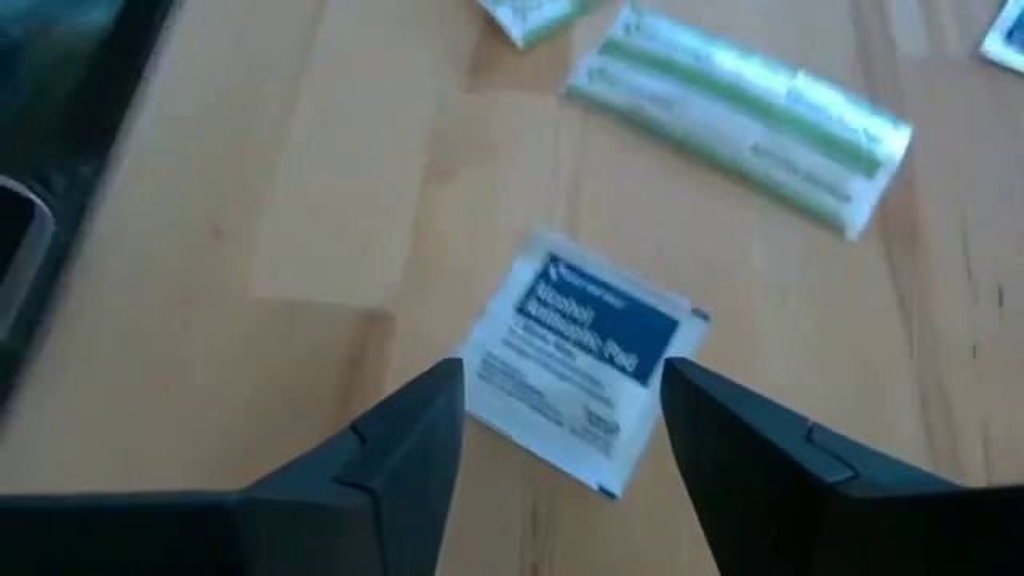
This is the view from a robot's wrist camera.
If you stuck a marker halfway between the white-and-blue square packet located at (575, 360) and the green strip, which side of the marker would the green strip be on, left or right?
Right.
If a wiper moved rightward across the whole photo, which would it pass later, the white-and-blue square packet located at (575, 360) or the green strip?
The green strip.
In a NumPy image array indexed as img[row, col] with row 0 at the top, is the row index of the white-and-blue square packet located at (575, 360) larger than that of the green strip?
Yes.
Sorting the green strip and the white-and-blue square packet located at (575, 360) by pixel row counted from the top, smallest first, which ends up first in the list: the green strip or the white-and-blue square packet located at (575, 360)?
The green strip.
